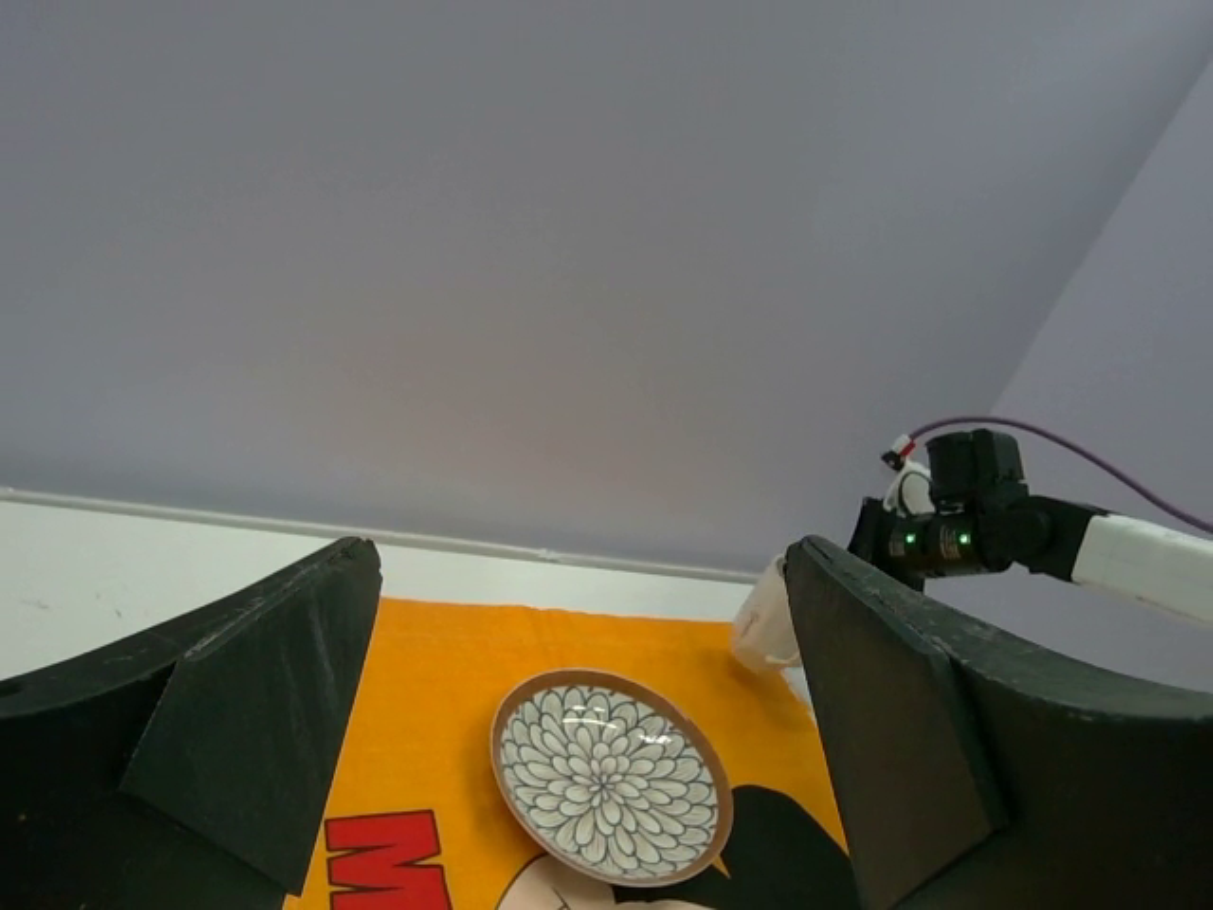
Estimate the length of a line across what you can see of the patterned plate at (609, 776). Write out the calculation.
Actual size: about 20.2 cm
Opposite edges: (518, 686), (701, 869)
Apparent size = sqrt((701 - 518)^2 + (869 - 686)^2) = 259 px
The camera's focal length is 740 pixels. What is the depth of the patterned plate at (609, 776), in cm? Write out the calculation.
Distance = focal length * actual size / apparent size = 740 * 20.2 / 259 = 57.7 cm
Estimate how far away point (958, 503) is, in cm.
62.6
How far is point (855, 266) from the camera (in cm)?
82.6
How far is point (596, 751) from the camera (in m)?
0.629
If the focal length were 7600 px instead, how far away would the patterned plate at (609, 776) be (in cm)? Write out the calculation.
Distance = focal length * actual size / apparent size = 7600 * 20.2 / 259 = 592.7 cm
